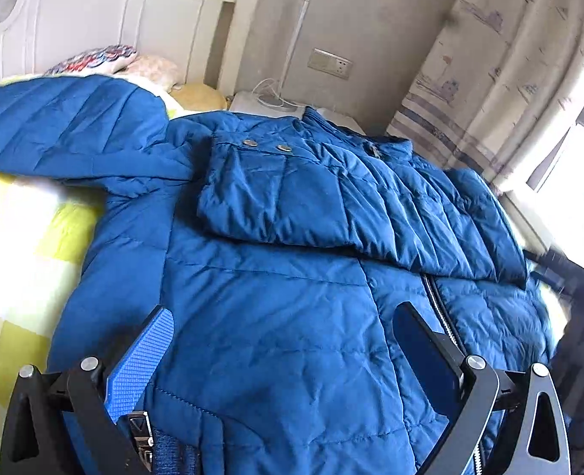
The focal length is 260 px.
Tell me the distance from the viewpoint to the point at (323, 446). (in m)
0.095
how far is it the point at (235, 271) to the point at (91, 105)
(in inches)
8.0
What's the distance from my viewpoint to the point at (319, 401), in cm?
11.2
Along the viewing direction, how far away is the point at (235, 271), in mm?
149
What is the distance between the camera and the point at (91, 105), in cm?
16.3
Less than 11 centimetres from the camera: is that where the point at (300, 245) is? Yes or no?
No.
